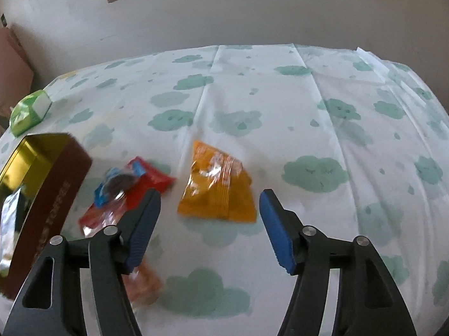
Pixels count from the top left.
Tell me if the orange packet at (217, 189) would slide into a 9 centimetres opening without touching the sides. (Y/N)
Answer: Y
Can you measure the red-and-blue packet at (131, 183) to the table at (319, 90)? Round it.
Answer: ~28 centimetres
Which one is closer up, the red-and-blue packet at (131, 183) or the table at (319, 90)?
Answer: the red-and-blue packet
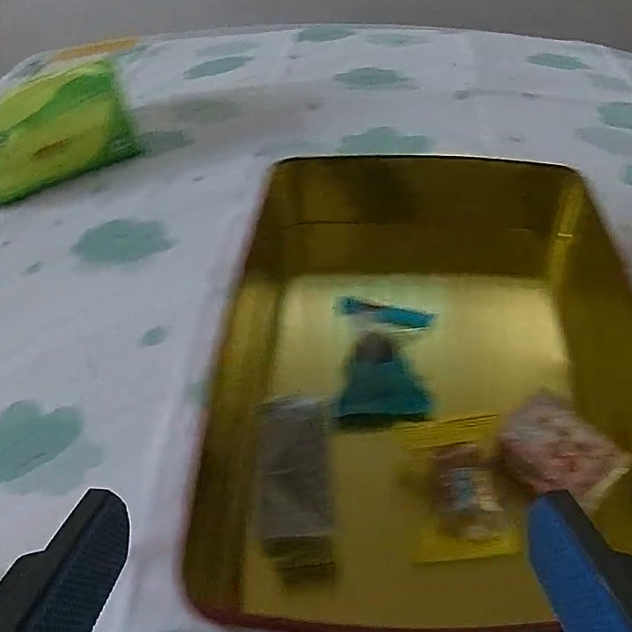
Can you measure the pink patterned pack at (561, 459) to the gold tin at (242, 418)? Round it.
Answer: ~13 centimetres
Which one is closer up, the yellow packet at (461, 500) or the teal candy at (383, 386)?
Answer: the yellow packet
